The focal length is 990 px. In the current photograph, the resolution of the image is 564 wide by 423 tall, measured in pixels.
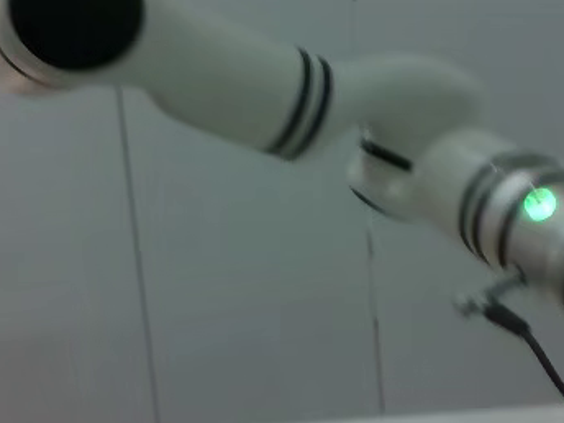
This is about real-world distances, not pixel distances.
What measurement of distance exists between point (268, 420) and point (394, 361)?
0.776 ft

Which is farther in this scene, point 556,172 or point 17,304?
point 17,304

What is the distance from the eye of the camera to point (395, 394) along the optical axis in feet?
5.21

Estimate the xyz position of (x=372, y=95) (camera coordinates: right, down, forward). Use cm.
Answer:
(5.0, -6.3, 54.5)

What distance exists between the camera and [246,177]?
1.55 metres

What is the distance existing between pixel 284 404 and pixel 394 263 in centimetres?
30.3

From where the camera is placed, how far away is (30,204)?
162.1cm

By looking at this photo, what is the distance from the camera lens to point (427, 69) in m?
0.55

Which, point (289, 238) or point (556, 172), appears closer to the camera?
point (556, 172)

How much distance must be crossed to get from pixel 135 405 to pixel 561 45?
0.89 meters

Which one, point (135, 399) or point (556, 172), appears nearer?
point (556, 172)

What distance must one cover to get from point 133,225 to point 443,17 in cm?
58.4

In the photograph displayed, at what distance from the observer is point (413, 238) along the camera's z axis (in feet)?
5.01

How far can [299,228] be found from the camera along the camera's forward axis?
1.56 metres

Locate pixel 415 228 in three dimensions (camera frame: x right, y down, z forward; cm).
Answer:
(20.6, 2.7, 152.3)

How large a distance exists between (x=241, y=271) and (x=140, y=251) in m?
0.17

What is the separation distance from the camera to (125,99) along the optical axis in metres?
1.56

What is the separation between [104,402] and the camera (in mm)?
1674

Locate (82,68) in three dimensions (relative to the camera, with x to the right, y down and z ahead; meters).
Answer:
(-0.097, -0.070, 0.484)

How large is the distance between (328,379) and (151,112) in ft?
1.68

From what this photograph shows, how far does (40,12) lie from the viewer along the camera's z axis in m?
0.47
